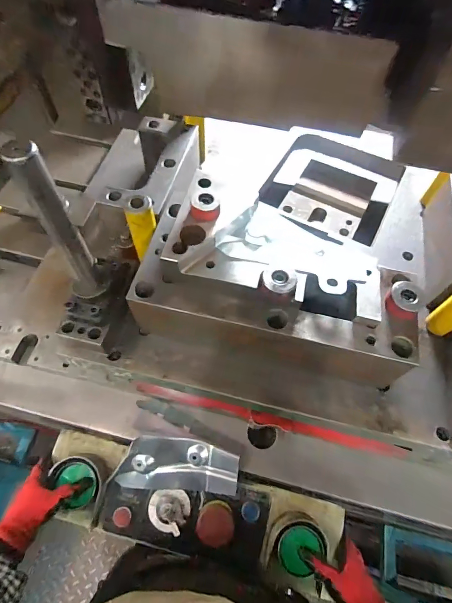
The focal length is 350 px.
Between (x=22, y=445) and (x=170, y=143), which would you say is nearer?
(x=170, y=143)

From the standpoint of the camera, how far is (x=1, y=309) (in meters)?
0.718

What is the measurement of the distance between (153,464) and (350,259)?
1.472 ft

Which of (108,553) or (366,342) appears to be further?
(108,553)

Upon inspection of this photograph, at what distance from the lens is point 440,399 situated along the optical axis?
0.510 metres

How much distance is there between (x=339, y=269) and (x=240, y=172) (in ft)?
1.168

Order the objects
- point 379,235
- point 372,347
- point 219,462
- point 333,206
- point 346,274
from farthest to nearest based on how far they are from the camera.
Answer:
point 333,206 > point 379,235 > point 219,462 > point 346,274 > point 372,347

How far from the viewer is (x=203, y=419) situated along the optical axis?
2.092ft

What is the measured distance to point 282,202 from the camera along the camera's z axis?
0.769 meters

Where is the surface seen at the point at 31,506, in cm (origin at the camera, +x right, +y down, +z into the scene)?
(-26.8, 28.2, 47.2)

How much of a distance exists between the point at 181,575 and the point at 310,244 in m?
0.480

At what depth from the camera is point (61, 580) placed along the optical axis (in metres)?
0.633

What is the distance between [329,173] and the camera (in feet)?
2.654

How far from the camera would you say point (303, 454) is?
581 mm

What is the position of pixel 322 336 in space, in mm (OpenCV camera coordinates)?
(123, 44, 440)

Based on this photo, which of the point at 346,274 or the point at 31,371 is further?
the point at 31,371

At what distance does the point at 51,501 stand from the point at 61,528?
0.234 m

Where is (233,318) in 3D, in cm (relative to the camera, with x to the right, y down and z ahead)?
(1.0, 2.2, 45.6)

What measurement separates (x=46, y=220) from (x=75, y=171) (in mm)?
595

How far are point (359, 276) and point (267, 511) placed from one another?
1.305ft

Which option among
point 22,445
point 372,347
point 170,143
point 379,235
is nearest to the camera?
point 372,347

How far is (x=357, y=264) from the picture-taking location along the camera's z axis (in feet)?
1.599

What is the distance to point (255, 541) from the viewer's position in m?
0.534
